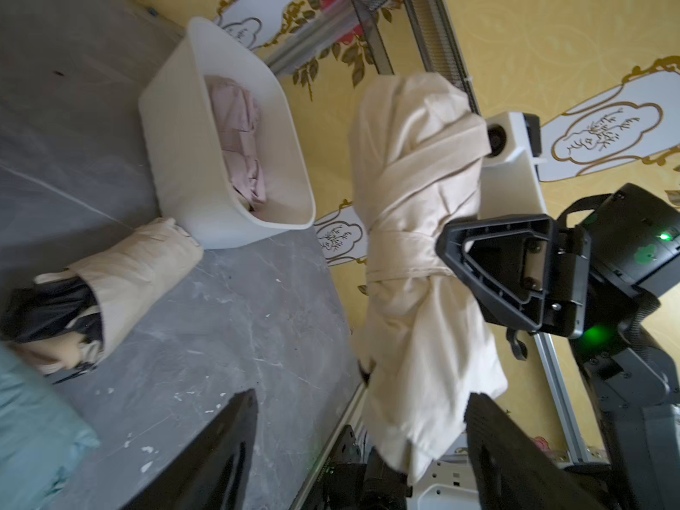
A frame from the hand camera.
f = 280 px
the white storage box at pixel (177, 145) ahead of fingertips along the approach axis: 0.278 m
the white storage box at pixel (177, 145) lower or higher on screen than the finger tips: Higher
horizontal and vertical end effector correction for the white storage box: Left by 0.206 m and up by 0.038 m
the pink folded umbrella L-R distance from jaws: Left by 0.164 m
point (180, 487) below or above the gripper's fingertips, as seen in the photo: Below
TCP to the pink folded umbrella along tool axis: 0.360 m
